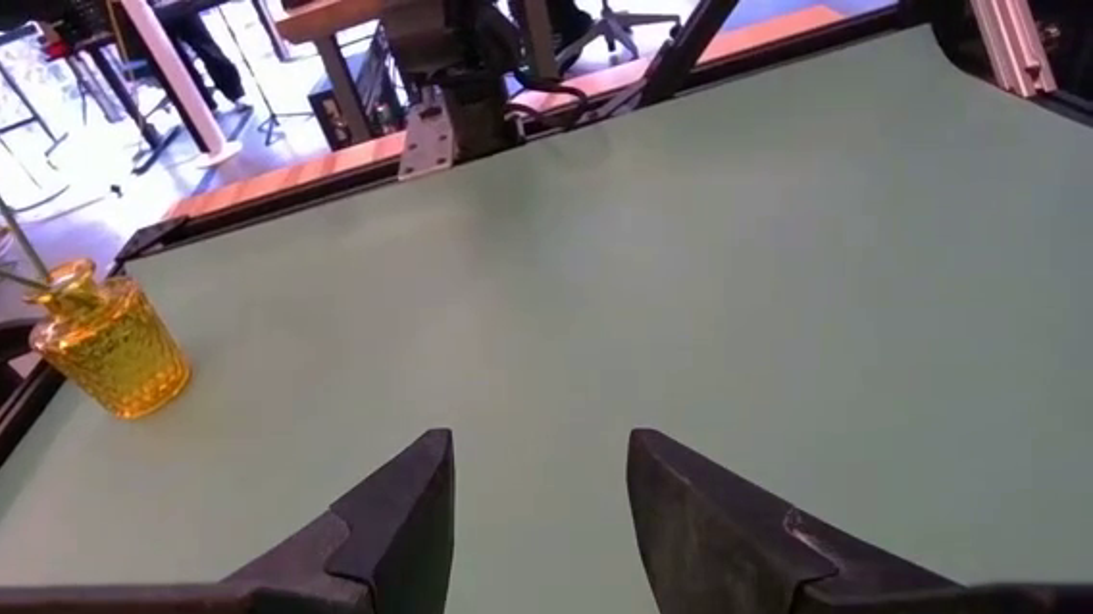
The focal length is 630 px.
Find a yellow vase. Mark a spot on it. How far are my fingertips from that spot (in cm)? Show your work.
Where the fingertips would meet: at (541, 461), depth ≈ 11.0 cm
Yellow vase: at (102, 339), depth ≈ 38.4 cm
Forward = object depth - fingertip depth = 38.4 - 11.0 = 27.4 cm
Right of the fingertips ≈ -24.6 cm
Down from the fingertips ≈ -2.7 cm
Total distance = sqrt(forward^2 + right^2 + down^2) = sqrt(27.4^2 + (-24.6)^2 + (-2.7)^2) = 36.9 cm
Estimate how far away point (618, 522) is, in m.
0.259
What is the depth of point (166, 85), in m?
3.337
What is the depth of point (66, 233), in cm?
336.0
